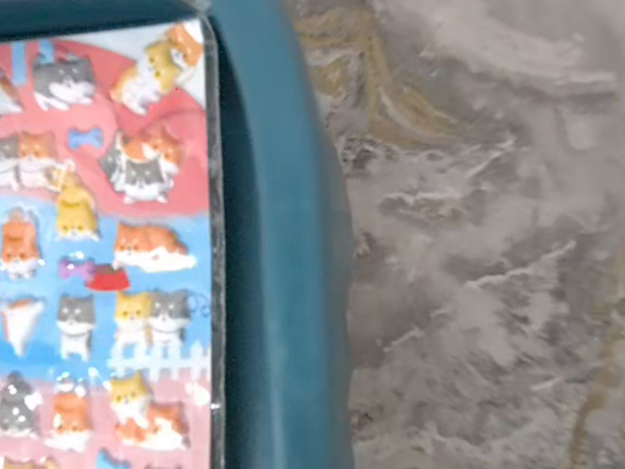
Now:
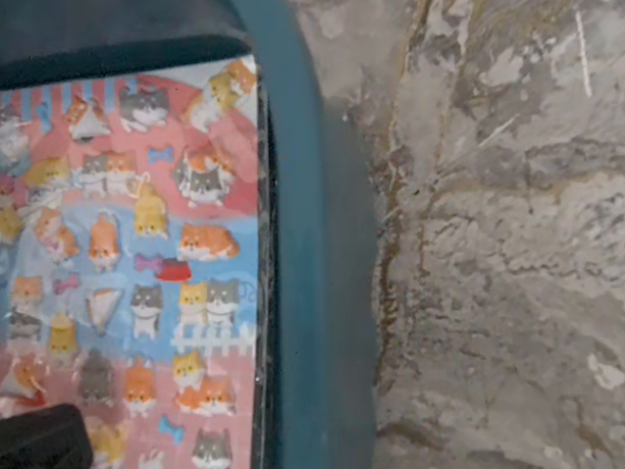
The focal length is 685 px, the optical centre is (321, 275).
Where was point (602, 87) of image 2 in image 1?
out of view
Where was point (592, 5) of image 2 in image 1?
out of view
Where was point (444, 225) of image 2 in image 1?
out of view
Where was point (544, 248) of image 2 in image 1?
out of view
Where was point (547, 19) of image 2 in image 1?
out of view
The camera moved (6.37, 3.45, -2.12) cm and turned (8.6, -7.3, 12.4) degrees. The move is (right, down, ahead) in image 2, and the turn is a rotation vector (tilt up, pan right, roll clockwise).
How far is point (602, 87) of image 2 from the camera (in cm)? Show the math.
Match in image 1: out of view, so can't triangulate
Estimated depth ≈ 13.5 cm
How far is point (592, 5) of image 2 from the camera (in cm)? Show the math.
Match in image 1: out of view, so can't triangulate
Estimated depth ≈ 13.6 cm
